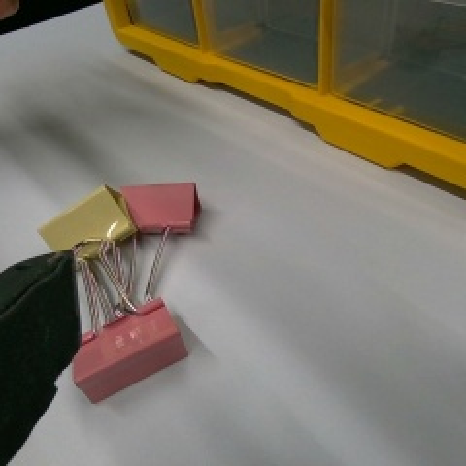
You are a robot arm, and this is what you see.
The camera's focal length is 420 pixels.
### Can you estimate how wide the pink clip located at <136, 344> actually is?
2.5 cm

### Tell me how long the pink clip located at <136, 344> is, end to end.
4.1 cm

### Range to the yellow clip located at <96, 218>?
20.9 cm

### So how far away from us is the pink clip located at <136, 344> in this picture?
16.4 cm

